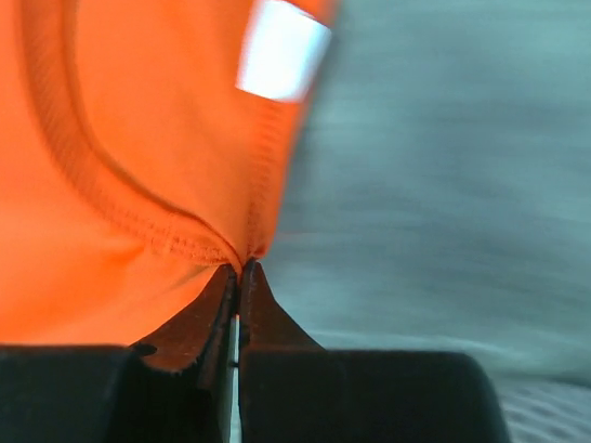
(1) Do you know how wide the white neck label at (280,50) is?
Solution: 1.0 inches
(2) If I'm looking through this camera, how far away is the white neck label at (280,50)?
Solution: 5.4 inches, roughly.
